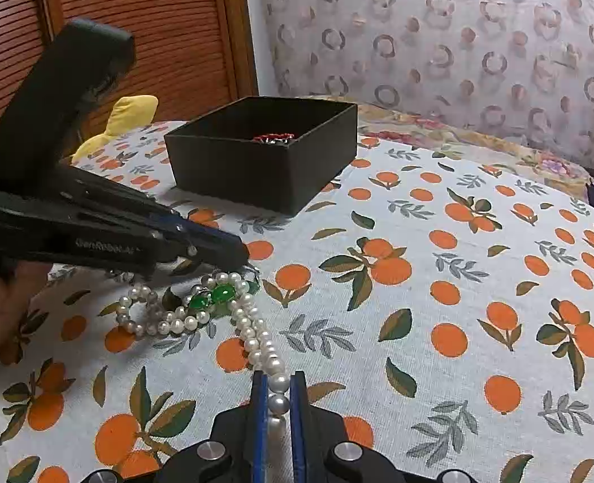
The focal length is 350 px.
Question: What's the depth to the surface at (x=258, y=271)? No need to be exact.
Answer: approx. 216 mm

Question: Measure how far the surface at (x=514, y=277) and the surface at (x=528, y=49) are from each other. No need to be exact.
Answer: approx. 1994 mm

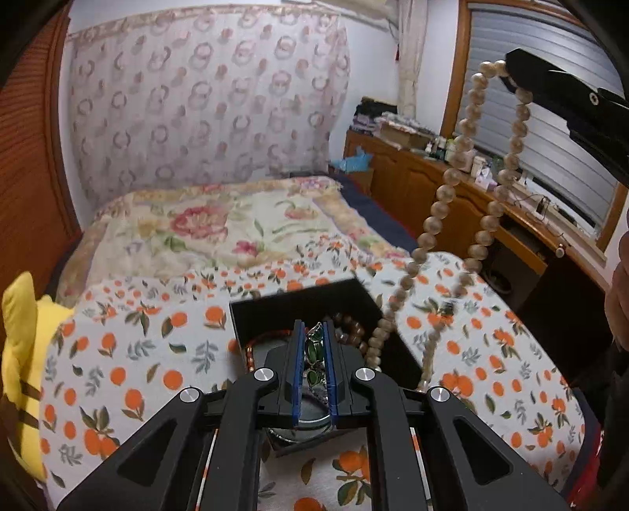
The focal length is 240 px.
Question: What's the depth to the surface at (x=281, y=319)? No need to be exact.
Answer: approx. 229 mm

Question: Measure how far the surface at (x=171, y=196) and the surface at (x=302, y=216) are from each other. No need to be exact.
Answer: approx. 689 mm

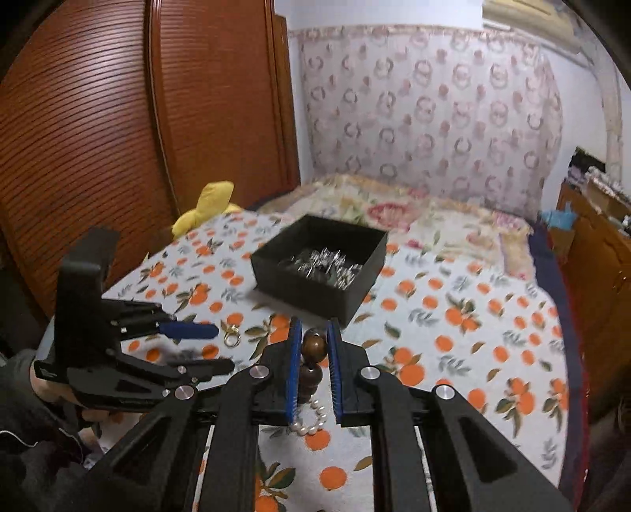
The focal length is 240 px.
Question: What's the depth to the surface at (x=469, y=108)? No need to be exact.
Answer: approx. 1295 mm

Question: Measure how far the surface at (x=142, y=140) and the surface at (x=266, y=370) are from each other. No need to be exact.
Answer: approx. 974 mm

